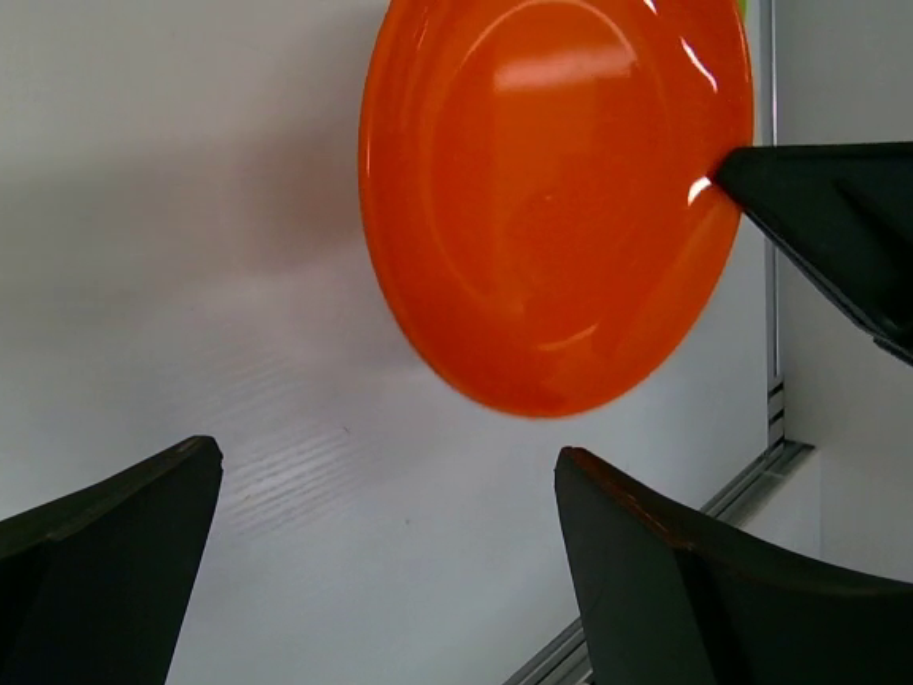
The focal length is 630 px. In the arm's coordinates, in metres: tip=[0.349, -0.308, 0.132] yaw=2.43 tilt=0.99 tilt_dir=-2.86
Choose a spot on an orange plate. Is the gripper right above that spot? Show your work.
Orange plate: at (544, 138)
Going straight down, the gripper lands at: (206, 405)
Offset right in the picture ≈ 0.063 m
Offset up in the picture ≈ 0.086 m
Picture right, in the arm's axes = (cos(yaw), sin(yaw)) = (cos(2.43), sin(2.43)) = (-0.757, 0.653)
Picture up, in the arm's axes = (-sin(yaw), cos(yaw)) = (-0.653, -0.757)
Move = offset right × picture right + offset up × picture up = 0.063 × (-0.757, 0.653) + 0.086 × (-0.653, -0.757) = (-0.104, -0.024) m
New position = tip + move = (0.349, -0.308) + (-0.104, -0.024) = (0.245, -0.332) m
Distance to move = √((-0.104)² + (-0.024)²) = 0.107 m
Lined up (within 0.02 m)? 0.107 ≥ 0.02, so no
